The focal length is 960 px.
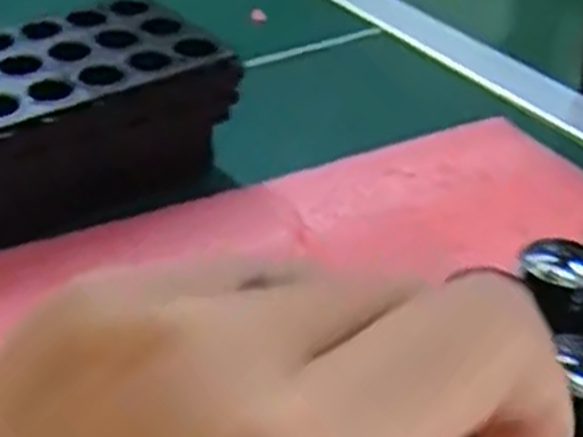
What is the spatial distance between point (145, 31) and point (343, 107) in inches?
8.26

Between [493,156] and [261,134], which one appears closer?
[493,156]

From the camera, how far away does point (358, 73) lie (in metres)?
0.656

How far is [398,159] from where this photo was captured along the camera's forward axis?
0.501m

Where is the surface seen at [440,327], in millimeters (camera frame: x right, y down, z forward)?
(22, 16, 142)

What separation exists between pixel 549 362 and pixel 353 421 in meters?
0.035

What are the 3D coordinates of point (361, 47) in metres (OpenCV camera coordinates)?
(0.047, -0.116, 0.651)

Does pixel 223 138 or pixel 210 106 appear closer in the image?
pixel 210 106

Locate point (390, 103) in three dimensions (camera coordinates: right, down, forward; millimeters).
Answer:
(69, -81, 680)

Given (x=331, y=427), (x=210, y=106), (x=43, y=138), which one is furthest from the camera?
(x=210, y=106)

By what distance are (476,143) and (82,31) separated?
21.7 centimetres

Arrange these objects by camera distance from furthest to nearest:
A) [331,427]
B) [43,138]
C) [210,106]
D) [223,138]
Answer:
[223,138], [210,106], [43,138], [331,427]

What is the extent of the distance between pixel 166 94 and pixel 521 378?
337 mm

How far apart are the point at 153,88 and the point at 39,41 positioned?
7.1cm

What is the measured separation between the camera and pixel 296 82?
633mm

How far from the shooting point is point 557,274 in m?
0.264

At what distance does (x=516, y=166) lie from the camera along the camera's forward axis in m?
0.516

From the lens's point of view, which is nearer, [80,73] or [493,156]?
[80,73]

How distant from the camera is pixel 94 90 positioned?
1.429ft

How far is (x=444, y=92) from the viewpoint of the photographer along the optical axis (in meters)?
0.693

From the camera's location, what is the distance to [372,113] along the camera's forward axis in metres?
0.677

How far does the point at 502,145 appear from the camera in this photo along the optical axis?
526mm

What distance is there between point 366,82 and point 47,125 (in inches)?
11.51
